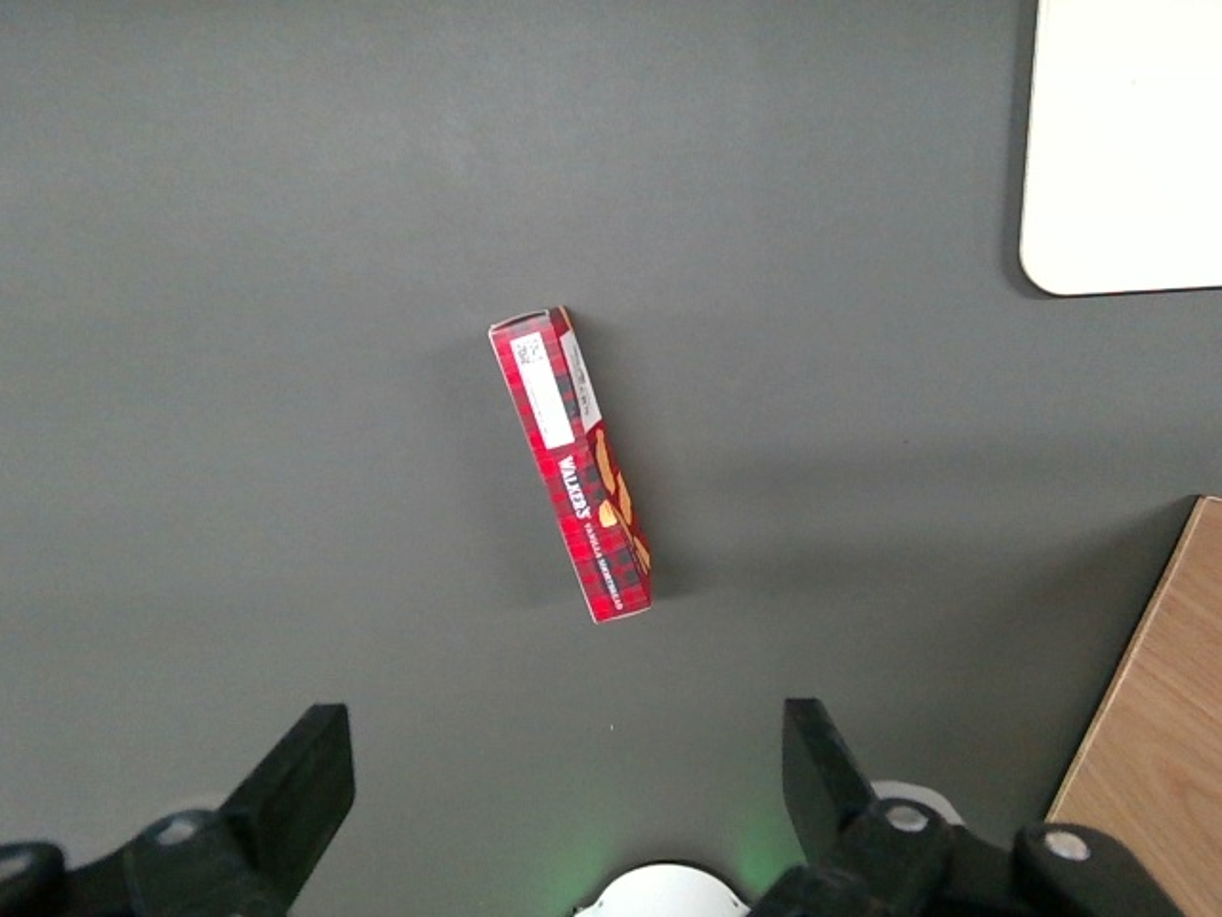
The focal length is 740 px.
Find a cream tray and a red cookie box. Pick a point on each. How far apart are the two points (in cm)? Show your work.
Cream tray: at (1127, 153), depth ≈ 50.0 cm
Red cookie box: at (575, 470), depth ≈ 48.6 cm
Difference across the image ≈ 43.2 cm
Depth difference = 50.0 − 48.6 = 1.4 cm
Distance = √(difference across the image² + depth difference²) = √(43.2² + 1.4²) = 43.2 cm
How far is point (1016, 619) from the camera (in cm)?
60.4
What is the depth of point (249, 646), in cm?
66.0
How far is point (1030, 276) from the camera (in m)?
0.527
